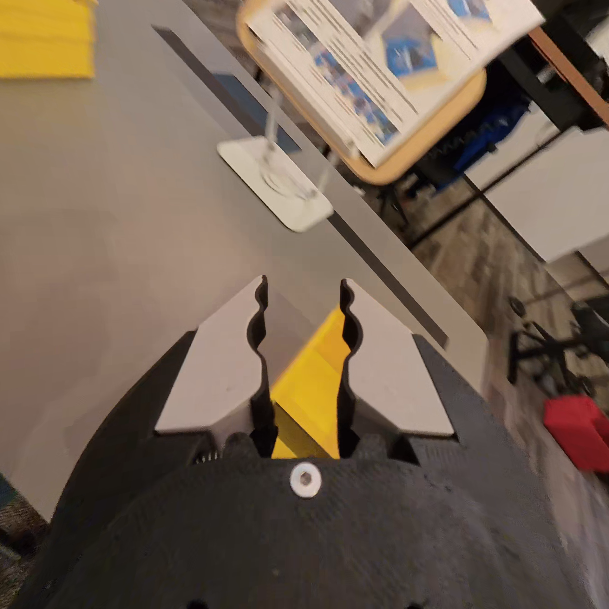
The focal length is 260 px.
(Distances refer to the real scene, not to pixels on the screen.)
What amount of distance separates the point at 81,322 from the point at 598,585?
2.812 m

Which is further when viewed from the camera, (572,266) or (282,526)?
(572,266)

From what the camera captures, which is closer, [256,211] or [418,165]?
[256,211]

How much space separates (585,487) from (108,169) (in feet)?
10.372

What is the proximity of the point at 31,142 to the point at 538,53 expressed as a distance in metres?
1.836

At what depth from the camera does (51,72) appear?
373 mm

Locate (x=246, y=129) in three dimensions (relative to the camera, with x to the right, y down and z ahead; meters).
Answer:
(-0.128, -0.391, 0.570)

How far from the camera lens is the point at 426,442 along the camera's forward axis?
0.060 meters

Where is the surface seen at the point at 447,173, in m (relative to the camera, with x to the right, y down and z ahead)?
(0.924, -0.846, 1.656)

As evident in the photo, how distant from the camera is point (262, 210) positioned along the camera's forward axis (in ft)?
1.582

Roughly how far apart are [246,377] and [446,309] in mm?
688

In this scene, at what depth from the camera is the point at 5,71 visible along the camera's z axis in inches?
13.30

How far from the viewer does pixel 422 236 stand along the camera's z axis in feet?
6.651

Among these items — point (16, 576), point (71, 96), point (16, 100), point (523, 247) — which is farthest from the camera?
point (523, 247)

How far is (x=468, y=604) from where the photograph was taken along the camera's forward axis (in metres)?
0.037

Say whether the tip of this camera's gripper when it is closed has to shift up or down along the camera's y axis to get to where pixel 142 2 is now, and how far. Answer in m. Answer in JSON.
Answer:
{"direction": "up", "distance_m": 0.670}

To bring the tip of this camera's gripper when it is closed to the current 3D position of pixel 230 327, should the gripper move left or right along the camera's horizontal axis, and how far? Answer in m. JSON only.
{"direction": "left", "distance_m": 0.028}

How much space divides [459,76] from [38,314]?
0.615 metres

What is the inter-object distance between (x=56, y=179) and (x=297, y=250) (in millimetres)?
345

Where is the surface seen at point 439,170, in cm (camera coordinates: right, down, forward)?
(84.9, -84.1, 160.7)

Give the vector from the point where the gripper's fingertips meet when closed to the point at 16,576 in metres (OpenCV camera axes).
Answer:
(-0.655, 0.632, 0.427)

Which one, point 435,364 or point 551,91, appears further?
point 551,91

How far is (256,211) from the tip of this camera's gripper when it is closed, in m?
0.367

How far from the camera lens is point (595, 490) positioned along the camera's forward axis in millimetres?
1909

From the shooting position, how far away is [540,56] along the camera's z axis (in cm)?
113.1

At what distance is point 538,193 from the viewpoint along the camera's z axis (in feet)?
11.138

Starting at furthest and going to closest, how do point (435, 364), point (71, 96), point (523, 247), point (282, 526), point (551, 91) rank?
1. point (523, 247)
2. point (551, 91)
3. point (71, 96)
4. point (435, 364)
5. point (282, 526)
